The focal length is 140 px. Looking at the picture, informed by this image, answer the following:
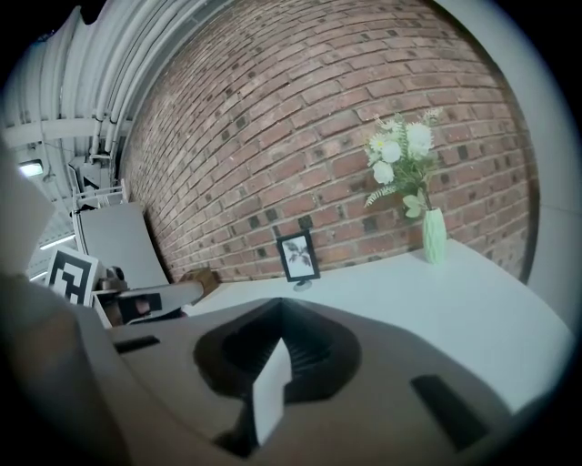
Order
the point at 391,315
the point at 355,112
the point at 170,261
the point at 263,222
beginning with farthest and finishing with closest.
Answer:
the point at 170,261 → the point at 263,222 → the point at 355,112 → the point at 391,315

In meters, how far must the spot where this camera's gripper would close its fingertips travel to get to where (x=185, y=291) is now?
0.12

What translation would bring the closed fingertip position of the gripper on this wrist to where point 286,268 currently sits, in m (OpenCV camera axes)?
(0.017, 0.063, 0.328)

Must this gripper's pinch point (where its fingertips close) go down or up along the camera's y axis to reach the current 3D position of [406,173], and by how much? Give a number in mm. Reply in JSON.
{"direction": "up", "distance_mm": 156}

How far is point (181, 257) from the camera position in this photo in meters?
0.76

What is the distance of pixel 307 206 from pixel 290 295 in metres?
0.26

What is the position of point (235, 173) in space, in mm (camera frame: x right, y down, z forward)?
(-174, -211, 453)

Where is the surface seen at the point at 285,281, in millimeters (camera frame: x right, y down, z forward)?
(4, 168, 452)

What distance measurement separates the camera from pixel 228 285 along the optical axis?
58.6 cm

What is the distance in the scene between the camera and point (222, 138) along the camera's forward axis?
0.43 m

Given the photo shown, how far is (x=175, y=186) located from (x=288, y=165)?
0.64 metres

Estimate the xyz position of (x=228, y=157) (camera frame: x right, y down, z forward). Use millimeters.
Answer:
(-201, -272, 446)

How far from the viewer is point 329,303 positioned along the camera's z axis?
0.28 metres

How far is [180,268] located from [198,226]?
47.7cm

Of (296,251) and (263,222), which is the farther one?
(263,222)

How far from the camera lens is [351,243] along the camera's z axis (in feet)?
1.22

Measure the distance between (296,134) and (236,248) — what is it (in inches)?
18.22

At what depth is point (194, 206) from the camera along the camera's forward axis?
0.58 meters

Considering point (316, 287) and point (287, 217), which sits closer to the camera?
point (316, 287)

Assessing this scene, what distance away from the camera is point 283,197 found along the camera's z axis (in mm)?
413

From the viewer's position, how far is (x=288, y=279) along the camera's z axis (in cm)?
43.4

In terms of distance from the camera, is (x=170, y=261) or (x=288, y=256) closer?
(x=288, y=256)

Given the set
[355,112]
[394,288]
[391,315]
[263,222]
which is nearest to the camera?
[391,315]

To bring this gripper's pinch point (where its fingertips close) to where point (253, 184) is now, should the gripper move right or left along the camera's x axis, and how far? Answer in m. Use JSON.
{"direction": "left", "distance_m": 0.095}

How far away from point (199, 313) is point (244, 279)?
22.9 cm

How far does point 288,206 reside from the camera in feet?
1.36

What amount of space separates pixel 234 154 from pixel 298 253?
408mm
